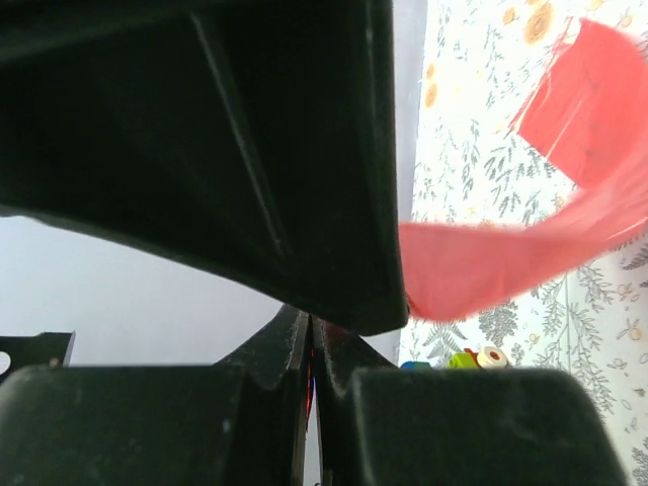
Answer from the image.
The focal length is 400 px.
estimated 3D distance, the spot at (409, 372) to the spot at (453, 31) (m)	0.639
the spot at (409, 372) compared to the spot at (453, 31), nearer	spot at (409, 372)
the spot at (464, 160) range from camera (m)	0.510
the spot at (629, 302) depth estimate (m)	0.300
point-to-point distance the spot at (530, 223)–the spot at (629, 302) (m)	0.121
nearer of the spot at (530, 223) and the spot at (465, 206)	spot at (530, 223)
